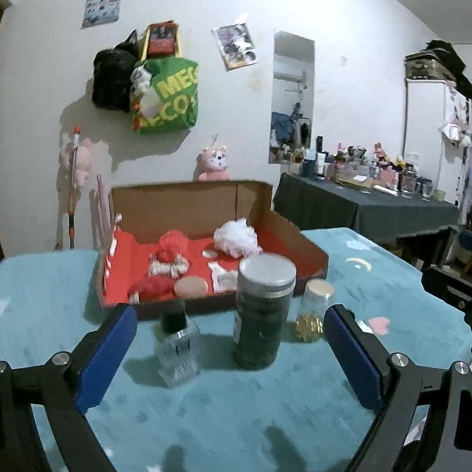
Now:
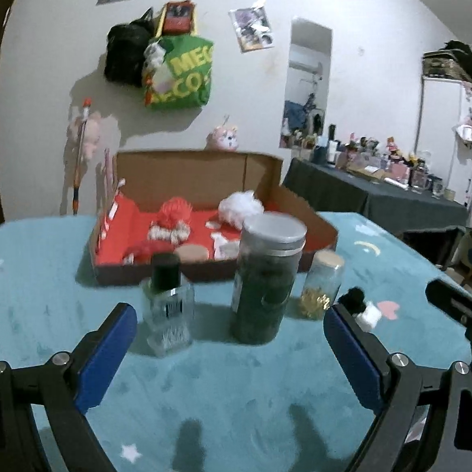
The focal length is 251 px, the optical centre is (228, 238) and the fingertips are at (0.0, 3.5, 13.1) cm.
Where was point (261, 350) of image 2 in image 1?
[262, 375]
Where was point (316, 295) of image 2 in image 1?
[310, 319]
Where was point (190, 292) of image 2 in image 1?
[195, 331]
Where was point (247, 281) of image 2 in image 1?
[246, 318]
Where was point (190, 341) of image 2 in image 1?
[197, 371]
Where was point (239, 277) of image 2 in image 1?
[238, 315]
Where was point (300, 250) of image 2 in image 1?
[293, 288]
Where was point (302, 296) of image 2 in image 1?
[297, 321]
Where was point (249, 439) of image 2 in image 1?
[257, 454]
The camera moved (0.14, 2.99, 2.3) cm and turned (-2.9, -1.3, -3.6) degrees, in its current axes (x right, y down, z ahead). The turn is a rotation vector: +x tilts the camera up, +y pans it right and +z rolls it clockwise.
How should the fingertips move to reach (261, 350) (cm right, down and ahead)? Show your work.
In image 1: (262, 375)
Lens distortion: too large to triangulate
Estimated depth ~ 24.0 cm
Right of the camera ~ 3.4 cm
Down from the camera ~ 11.7 cm
From the fingertips = (right, down, depth) - fingertips = (3.4, 11.7, 24.0) - (0.0, 3.5, 13.1) = (3.4, 8.2, 10.9) cm
Would the fingertips close on that exact spot? no
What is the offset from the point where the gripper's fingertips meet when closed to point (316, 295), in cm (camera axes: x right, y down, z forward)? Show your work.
In image 1: (310, 319)
Lens distortion: too large to triangulate
Estimated depth ~ 27.4 cm
Right of the camera ~ 10.3 cm
Down from the camera ~ 6.7 cm
From the fingertips = (right, down, depth) - fingertips = (10.3, 6.7, 27.4) - (0.0, 3.5, 13.1) = (10.3, 3.2, 14.3) cm
Would the fingertips close on that exact spot? no
